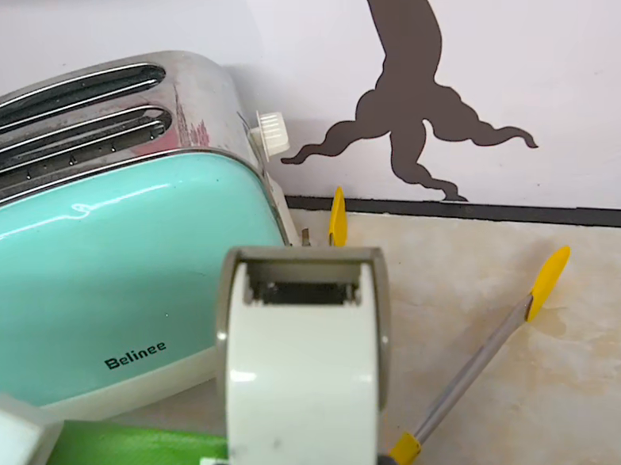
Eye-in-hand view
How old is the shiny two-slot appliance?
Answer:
I can't tell its age from a photo.
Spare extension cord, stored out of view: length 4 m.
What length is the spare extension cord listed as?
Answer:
The spare extension cord is listed as 4 m long.
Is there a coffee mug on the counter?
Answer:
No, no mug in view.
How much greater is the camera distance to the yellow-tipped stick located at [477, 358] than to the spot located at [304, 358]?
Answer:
32.2cm
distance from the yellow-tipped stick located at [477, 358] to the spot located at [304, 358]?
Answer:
35.2cm
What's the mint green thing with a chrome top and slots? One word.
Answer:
Toaster
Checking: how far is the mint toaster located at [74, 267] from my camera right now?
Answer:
33.6cm
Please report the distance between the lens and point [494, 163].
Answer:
52.9cm
